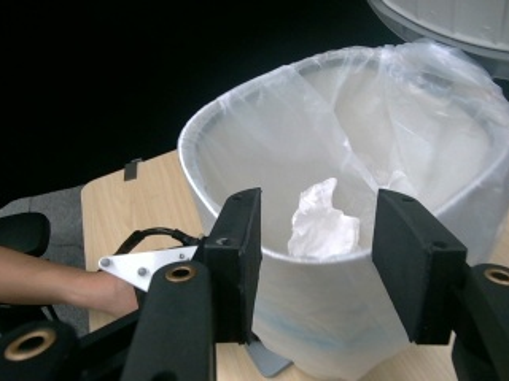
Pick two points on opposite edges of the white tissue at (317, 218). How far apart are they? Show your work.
Actual span ≈ 5.4 cm
Endpoints: (293, 218), (357, 218)
Span in pixels = 357 - 293 = 64 px
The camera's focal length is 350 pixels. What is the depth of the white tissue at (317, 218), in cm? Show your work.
Depth = focal length × actual span / span in pixels = 350 × 5.4 / 64 = 29.5 cm
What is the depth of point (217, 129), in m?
0.27
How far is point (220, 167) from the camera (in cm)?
27.2
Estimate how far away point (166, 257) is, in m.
0.28
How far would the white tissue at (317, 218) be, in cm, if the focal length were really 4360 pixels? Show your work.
Depth = focal length × actual span / span in pixels = 4360 × 5.4 / 64 = 367.9 cm
